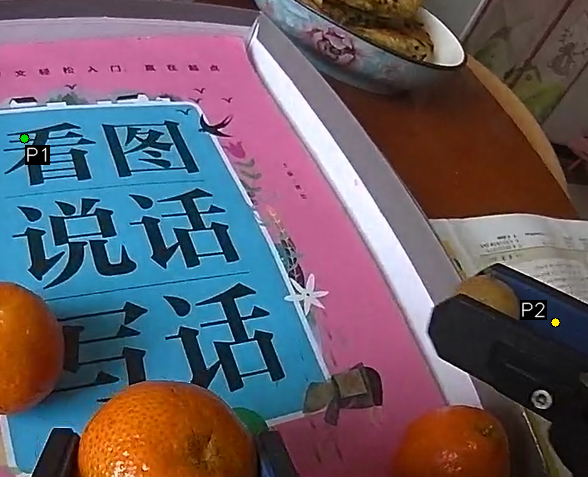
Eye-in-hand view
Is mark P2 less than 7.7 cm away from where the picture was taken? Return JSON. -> {"value": false}
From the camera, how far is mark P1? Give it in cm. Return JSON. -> {"value_cm": 20.0}
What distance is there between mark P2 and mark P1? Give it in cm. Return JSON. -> {"value_cm": 21.6}
